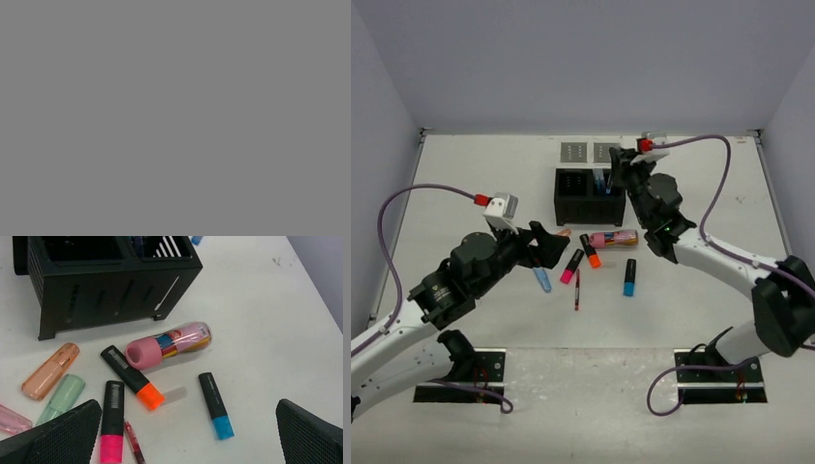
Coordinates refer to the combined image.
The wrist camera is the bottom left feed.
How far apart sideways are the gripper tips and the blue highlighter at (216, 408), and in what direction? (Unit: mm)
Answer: 33mm to the right
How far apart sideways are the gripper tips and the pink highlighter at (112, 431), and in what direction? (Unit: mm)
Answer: 98mm to the left
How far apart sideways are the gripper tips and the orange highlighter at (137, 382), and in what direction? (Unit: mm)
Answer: 76mm to the left
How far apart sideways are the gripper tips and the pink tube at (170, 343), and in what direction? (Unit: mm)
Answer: 33mm to the left
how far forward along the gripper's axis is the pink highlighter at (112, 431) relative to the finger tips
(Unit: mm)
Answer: ~102mm
